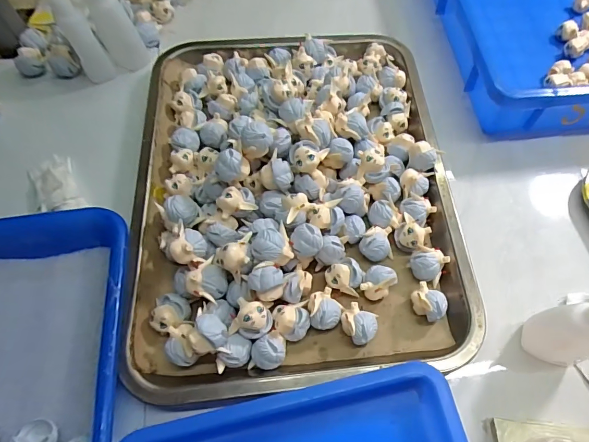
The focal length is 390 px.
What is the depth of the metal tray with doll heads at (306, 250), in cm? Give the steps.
Edges: (304, 36), (301, 388)
Actual size ~ 29.9 cm
Apparent size = sqrt((304 - 301)**2 + (388 - 36)**2) = 352 px
Depth = focal length * actual size / apparent size = 390 * 29.9 / 352 = 33.1 cm
